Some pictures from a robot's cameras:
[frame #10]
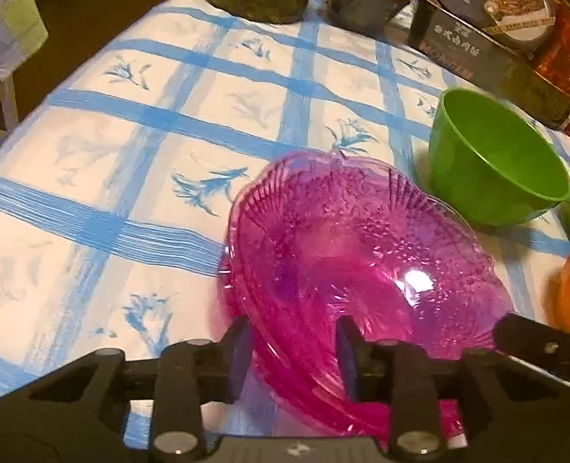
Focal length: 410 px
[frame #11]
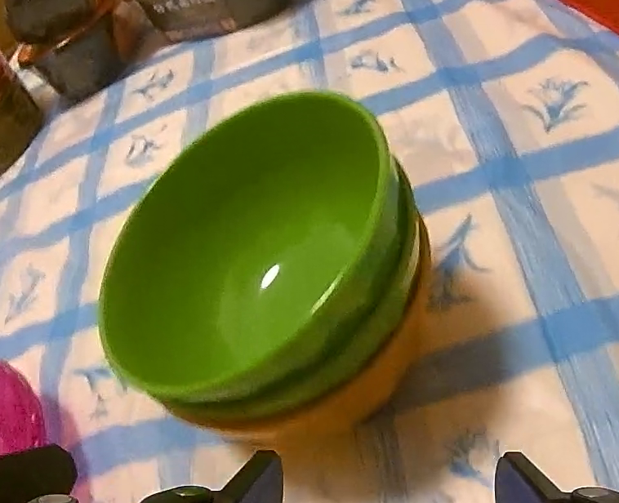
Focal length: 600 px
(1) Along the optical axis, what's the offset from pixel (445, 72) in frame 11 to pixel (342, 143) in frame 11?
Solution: -17.1 cm.
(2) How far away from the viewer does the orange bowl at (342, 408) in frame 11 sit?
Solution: 24.4 cm.
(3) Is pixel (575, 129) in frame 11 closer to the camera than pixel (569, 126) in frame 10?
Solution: Yep.
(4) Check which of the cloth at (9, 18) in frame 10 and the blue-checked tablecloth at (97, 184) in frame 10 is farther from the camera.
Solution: The cloth.
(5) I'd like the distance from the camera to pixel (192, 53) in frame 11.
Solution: 64.1 cm.
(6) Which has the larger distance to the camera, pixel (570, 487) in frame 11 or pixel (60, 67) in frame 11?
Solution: Pixel (60, 67) in frame 11.
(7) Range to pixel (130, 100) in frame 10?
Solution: 33.0 cm.
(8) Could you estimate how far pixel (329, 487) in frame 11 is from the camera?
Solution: 28.5 cm.
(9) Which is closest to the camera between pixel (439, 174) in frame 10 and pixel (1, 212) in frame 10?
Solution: Pixel (1, 212) in frame 10.
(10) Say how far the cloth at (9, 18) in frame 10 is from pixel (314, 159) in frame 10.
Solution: 69.2 cm.
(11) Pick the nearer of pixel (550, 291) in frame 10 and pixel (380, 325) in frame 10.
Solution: Pixel (380, 325) in frame 10.
